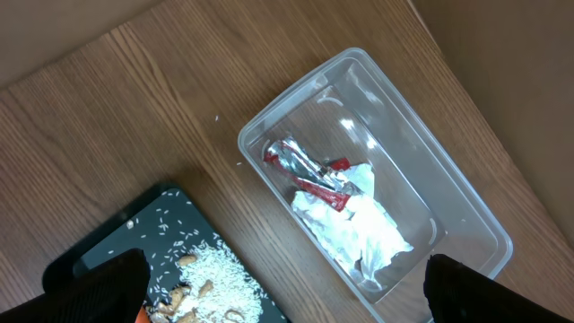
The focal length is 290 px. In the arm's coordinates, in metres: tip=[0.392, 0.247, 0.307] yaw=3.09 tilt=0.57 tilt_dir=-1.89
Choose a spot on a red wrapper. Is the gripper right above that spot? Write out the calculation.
Red wrapper: at (309, 175)
Going straight down, the gripper lands at: (248, 206)
Gap right in the image ≈ 0.074 m
Gap up in the image ≈ 0.043 m
Image right, in the arm's axes = (cos(yaw), sin(yaw)) = (cos(3.09), sin(3.09)) = (-0.999, 0.052)
Image up, in the arm's axes = (-sin(yaw), cos(yaw)) = (-0.052, -0.999)
Move = gap right * image right + gap up * image up = 0.074 * (-0.999, 0.052) + 0.043 * (-0.052, -0.999) = (-0.076, -0.039) m
New position = tip + move = (0.392, 0.247) + (-0.076, -0.039) = (0.316, 0.208) m
Length of the move = sqrt((-0.076)^2 + (-0.039)^2) = 0.085 m
Lined up (within 0.02 m)? 0.085 >= 0.02, so no
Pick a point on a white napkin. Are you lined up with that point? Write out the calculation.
White napkin: at (359, 229)
Going straight down, the gripper lands at: (248, 206)
Gap right in the image ≈ 0.152 m
Gap up in the image ≈ -0.029 m
Image right, in the arm's axes = (cos(yaw), sin(yaw)) = (cos(3.09), sin(3.09)) = (-0.999, 0.052)
Image up, in the arm's axes = (-sin(yaw), cos(yaw)) = (-0.052, -0.999)
Move = gap right * image right + gap up * image up = 0.152 * (-0.999, 0.052) + (-0.029) * (-0.052, -0.999) = (-0.150, 0.037) m
New position = tip + move = (0.392, 0.247) + (-0.150, 0.037) = (0.242, 0.284) m
Length of the move = sqrt((-0.150)^2 + 0.037^2) = 0.154 m
Lined up (within 0.02 m)? 0.154 >= 0.02, so no
